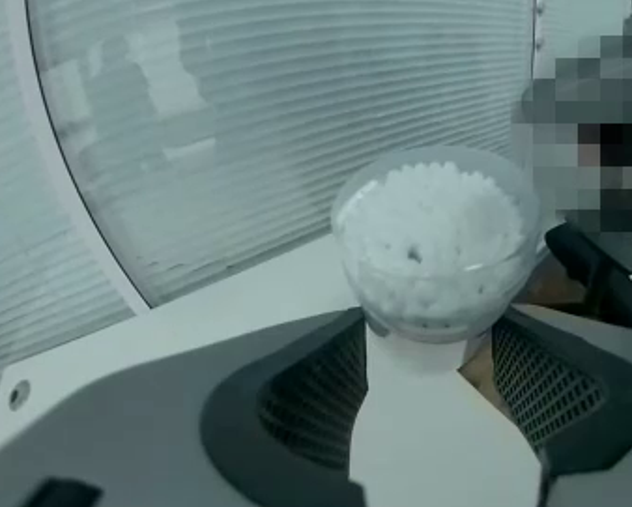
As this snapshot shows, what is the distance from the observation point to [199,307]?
0.536 metres

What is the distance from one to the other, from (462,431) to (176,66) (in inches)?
23.06

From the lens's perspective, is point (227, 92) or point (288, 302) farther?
point (288, 302)

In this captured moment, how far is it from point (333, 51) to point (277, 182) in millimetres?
247

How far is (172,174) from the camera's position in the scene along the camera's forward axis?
446 mm

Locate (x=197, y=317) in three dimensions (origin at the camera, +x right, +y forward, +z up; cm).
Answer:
(-20.5, 52.1, -11.2)

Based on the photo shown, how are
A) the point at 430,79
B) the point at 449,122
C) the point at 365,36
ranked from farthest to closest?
the point at 449,122 → the point at 430,79 → the point at 365,36

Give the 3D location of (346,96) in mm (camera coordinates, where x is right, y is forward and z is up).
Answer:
(41, 452, 274)

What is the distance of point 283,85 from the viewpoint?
41.6 centimetres

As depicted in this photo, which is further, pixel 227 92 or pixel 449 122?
pixel 449 122

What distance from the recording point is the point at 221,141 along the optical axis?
17.36 inches

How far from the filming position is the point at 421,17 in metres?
0.386

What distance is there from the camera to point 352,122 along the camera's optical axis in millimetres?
482

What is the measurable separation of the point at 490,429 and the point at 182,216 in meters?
0.522

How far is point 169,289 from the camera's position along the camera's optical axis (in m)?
0.548

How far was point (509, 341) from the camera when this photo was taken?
0.076 m

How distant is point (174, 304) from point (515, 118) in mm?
931
